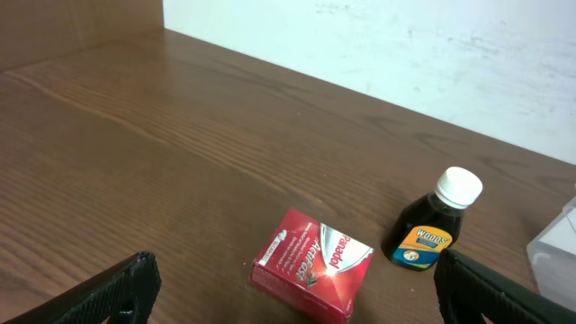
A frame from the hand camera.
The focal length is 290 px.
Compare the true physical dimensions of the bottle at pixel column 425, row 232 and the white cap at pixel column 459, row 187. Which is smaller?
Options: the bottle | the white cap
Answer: the white cap
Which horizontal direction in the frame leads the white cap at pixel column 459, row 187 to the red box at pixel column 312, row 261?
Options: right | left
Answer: left
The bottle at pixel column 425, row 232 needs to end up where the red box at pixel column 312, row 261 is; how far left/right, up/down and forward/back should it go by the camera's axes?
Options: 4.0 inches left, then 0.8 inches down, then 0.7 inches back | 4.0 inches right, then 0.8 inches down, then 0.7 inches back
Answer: 4.0 inches left, then 0.8 inches down, then 0.7 inches back
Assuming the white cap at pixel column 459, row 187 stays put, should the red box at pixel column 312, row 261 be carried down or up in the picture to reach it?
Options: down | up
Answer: up
